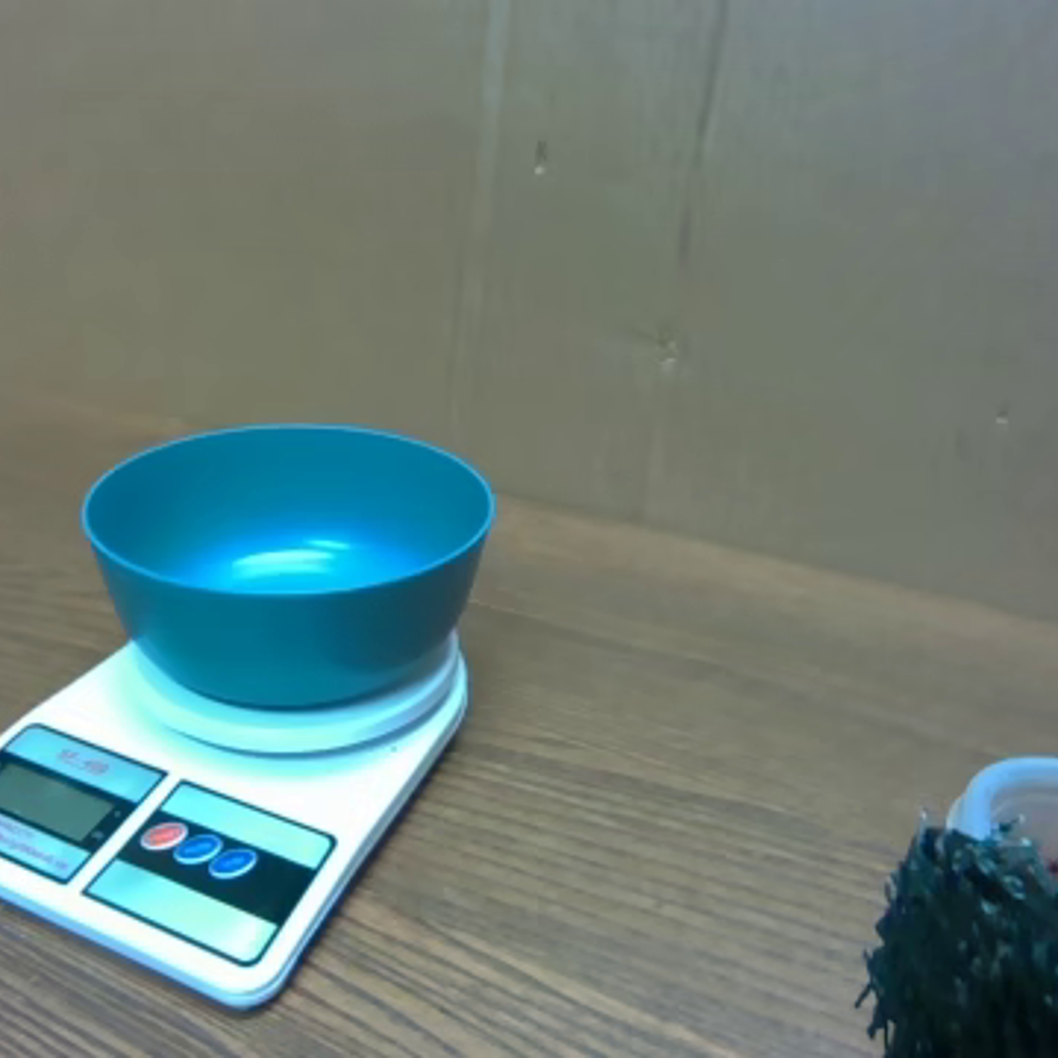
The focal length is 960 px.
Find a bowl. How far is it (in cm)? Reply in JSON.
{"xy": [283, 533], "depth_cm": 47.1}
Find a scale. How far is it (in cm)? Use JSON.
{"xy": [171, 818], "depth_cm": 33.7}
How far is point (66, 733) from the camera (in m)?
0.37
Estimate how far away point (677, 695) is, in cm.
46.1
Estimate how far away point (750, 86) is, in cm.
53.1
